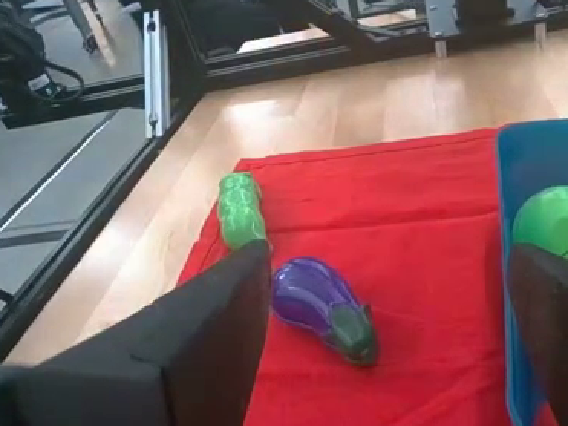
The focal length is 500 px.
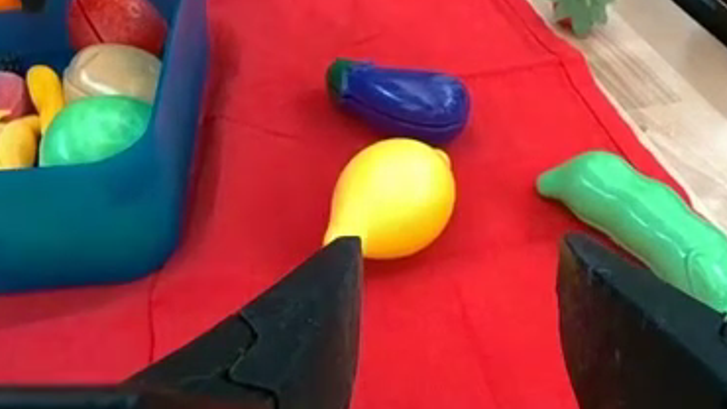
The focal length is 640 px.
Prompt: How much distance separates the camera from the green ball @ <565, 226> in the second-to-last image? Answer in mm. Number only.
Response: 214

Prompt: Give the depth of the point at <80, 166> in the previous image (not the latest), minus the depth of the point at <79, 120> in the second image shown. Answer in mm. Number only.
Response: 2427

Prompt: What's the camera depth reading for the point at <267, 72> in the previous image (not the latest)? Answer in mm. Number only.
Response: 595

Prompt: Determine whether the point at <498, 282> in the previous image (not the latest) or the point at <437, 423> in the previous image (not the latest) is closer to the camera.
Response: point at <437, 423> in the previous image (not the latest)

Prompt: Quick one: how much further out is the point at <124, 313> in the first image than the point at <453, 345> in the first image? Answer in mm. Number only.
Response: 101

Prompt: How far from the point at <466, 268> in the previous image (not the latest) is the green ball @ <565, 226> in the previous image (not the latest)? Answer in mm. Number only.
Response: 68

